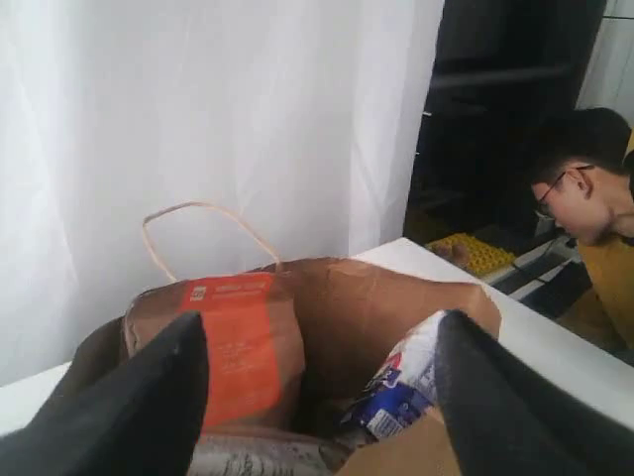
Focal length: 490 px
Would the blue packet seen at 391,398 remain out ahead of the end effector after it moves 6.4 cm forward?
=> yes
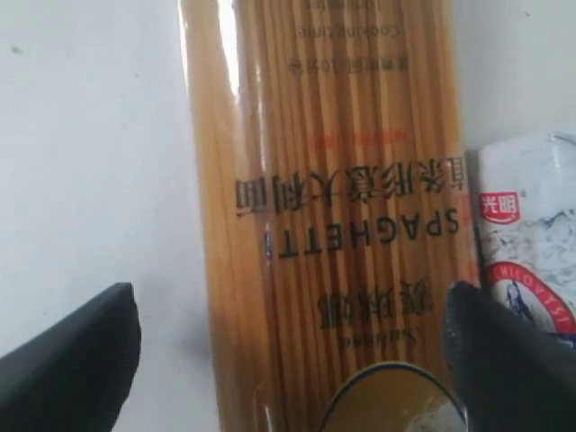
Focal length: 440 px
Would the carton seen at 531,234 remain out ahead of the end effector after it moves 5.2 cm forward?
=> no
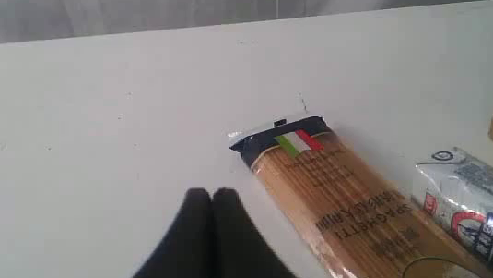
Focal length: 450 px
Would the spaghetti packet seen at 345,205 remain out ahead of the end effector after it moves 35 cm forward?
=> no
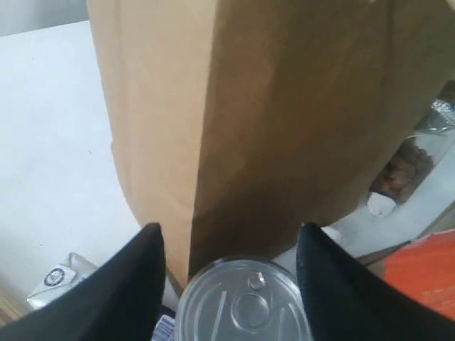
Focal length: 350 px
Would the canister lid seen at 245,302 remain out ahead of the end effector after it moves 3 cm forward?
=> yes
